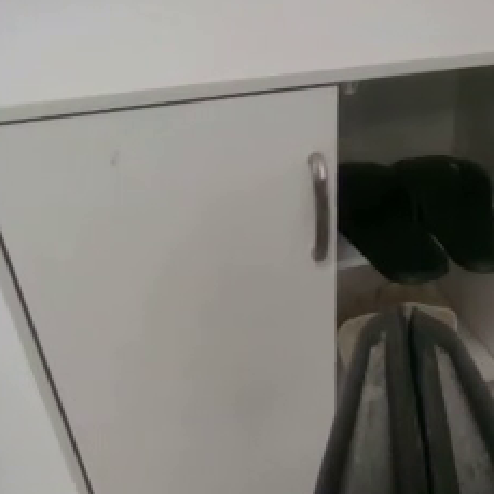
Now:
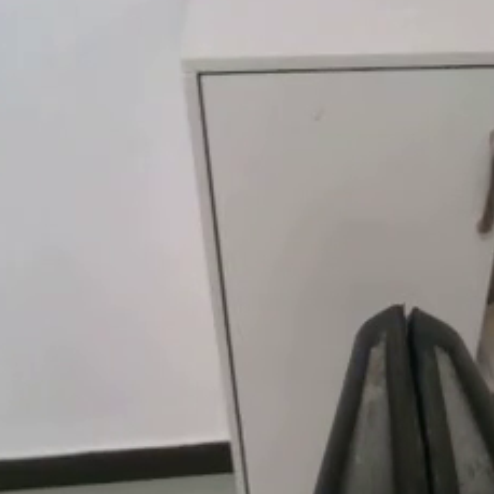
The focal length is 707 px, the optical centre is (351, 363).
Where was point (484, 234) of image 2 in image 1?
[319, 260]
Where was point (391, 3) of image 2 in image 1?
[186, 25]
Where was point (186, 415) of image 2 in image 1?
[45, 478]
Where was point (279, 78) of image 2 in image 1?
[61, 123]
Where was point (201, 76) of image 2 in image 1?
out of view
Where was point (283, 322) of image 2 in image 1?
[119, 381]
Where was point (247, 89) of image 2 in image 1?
[24, 139]
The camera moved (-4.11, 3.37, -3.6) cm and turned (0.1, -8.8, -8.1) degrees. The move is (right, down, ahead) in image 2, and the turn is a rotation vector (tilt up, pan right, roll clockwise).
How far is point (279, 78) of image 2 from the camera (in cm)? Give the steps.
Same point in image 1: (61, 123)
Lens distortion: small
Without the rotation = (61, 123) rotated by (-0.1, 8.8, 8.1) degrees = (215, 106)
Parallax in x = 215 − 279 = -64 px
Pixels from centre = 215 − 351 = -136 px
Depth = (focal length × move right − pixels from centre × move ahead) ÷ parallax = (707 × (-4.11) − (-136) × (-3.6)) ÷ (-64) = (-2905.77 − 489.6) ÷ (-64) = -3395.37 ÷ (-64) = 53.1 cm
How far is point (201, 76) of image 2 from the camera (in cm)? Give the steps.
Same point in image 1: out of view, so can't triangulate
Depth by eye ≈ 50.5 cm
